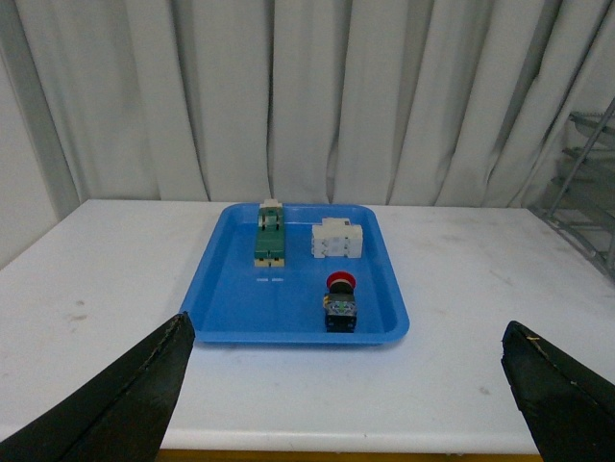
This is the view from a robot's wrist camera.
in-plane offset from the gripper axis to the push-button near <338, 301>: right 2.9 centimeters, down 22.4 centimeters
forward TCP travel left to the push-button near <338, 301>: 27.7 centimeters
